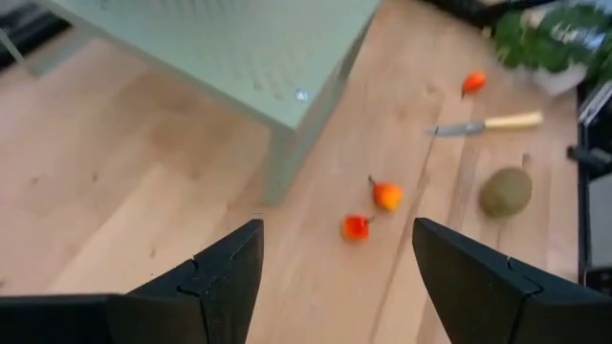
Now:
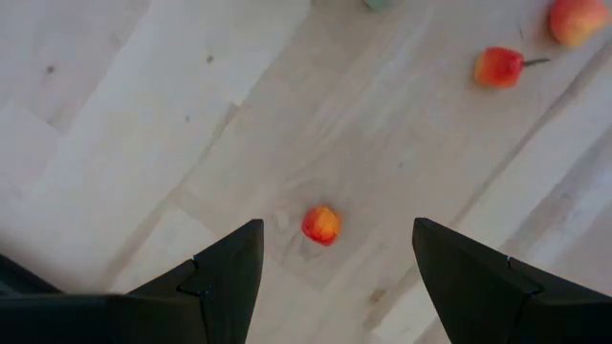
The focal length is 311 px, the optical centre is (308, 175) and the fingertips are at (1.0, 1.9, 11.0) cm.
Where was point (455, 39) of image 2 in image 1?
[325, 214]
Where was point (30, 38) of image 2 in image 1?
out of view
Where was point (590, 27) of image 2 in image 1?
[396, 198]
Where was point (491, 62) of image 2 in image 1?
[349, 223]
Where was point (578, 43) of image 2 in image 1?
[395, 207]
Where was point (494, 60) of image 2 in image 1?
[350, 222]
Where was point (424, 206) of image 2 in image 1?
out of view
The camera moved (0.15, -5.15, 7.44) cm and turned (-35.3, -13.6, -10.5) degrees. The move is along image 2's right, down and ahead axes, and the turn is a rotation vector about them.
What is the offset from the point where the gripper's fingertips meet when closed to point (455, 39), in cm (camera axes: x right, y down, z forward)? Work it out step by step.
In image 1: (325, 214)
Lens distortion: small, but the point shifts too little to triangulate reliably
Depth ~ 22.4 cm
Right of the camera ~ 10.7 cm
Down from the camera ~ -9.9 cm
From the fingertips = (right, down, depth) - fingertips = (10.7, -9.9, 22.4) - (1.0, 1.9, 11.0) = (9.7, -11.8, 11.4) cm
If I closed now, would that point be between the fingertips? no
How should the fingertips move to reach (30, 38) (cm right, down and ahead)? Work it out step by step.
In image 1: out of view, so can't triangulate
Depth ~ 22.1 cm
Right of the camera ~ -20.0 cm
Down from the camera ~ -9.8 cm
From the fingertips = (right, down, depth) - fingertips = (-20.0, -9.8, 22.1) - (1.0, 1.9, 11.0) = (-21.0, -11.7, 11.1) cm
If I closed now, would that point be between the fingertips? no
